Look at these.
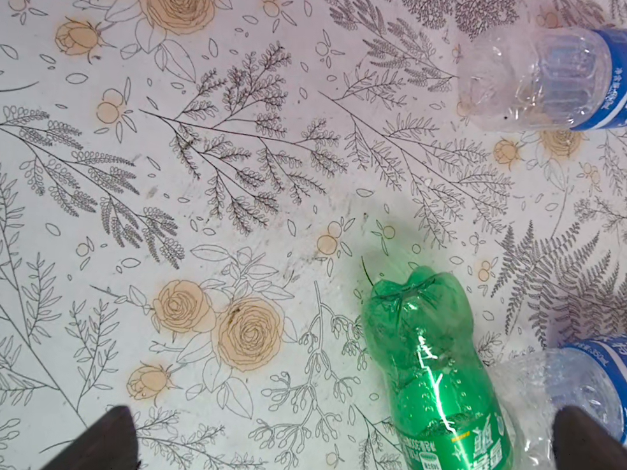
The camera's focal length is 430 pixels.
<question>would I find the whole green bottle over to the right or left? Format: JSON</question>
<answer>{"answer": "right"}</answer>
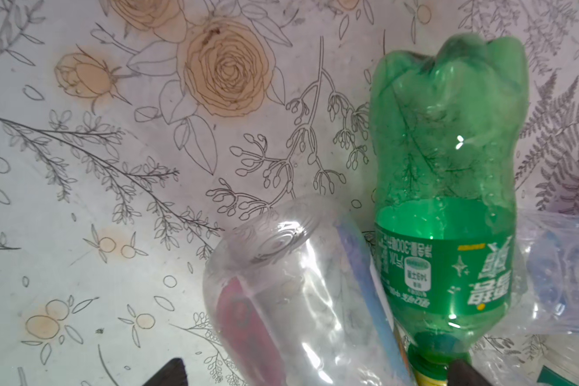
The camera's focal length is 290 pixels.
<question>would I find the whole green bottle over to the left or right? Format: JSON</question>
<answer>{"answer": "right"}</answer>
